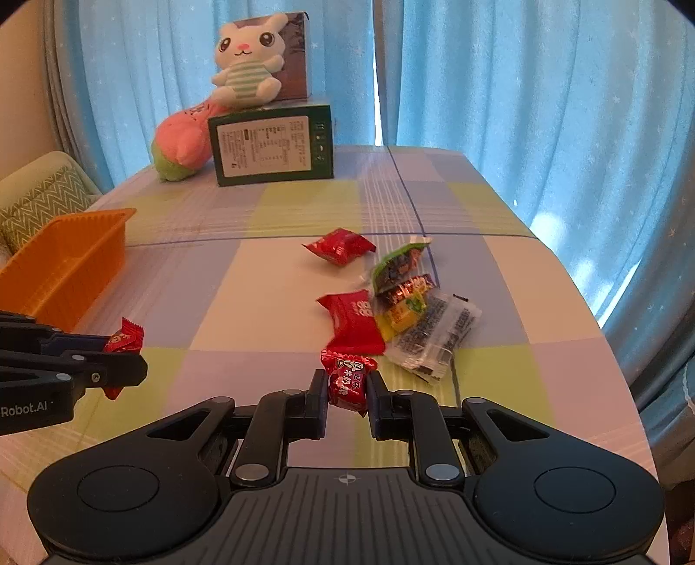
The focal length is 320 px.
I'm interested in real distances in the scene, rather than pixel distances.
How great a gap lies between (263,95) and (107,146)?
1.110 m

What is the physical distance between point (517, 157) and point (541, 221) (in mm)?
201

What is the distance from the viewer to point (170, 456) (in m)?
0.056

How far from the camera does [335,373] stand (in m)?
0.139

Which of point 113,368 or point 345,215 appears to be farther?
point 345,215

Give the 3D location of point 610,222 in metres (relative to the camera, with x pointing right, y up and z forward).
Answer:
(0.695, 0.207, 0.630)

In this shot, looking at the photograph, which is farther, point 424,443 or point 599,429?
point 599,429

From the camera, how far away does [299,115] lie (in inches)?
17.52

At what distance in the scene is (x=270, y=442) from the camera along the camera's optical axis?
0.068 meters

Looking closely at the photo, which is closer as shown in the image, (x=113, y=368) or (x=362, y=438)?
(x=113, y=368)

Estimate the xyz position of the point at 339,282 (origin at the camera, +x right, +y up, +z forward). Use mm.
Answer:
(-8, 18, 320)

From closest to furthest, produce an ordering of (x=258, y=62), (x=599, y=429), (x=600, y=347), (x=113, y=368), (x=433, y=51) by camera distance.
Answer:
1. (x=113, y=368)
2. (x=599, y=429)
3. (x=600, y=347)
4. (x=258, y=62)
5. (x=433, y=51)

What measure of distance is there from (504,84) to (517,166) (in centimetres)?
21.0

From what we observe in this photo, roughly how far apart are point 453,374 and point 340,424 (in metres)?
0.095

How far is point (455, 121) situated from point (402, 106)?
0.134 metres

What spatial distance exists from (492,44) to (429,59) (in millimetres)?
165

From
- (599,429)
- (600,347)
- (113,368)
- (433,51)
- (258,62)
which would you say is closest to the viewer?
(113,368)

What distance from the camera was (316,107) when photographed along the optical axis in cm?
43.8

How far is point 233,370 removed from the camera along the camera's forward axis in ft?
0.797

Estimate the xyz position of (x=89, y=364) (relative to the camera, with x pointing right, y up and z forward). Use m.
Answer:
(-0.121, -0.030, 0.115)

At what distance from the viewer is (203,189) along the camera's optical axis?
51.4 centimetres

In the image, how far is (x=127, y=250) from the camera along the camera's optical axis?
383 mm

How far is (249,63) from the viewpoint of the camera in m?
0.408
